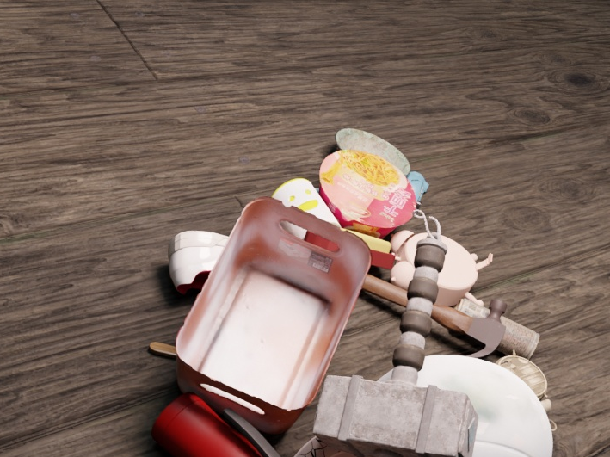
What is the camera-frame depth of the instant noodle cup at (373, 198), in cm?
136.9
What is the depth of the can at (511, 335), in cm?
126.8
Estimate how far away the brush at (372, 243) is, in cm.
125.7
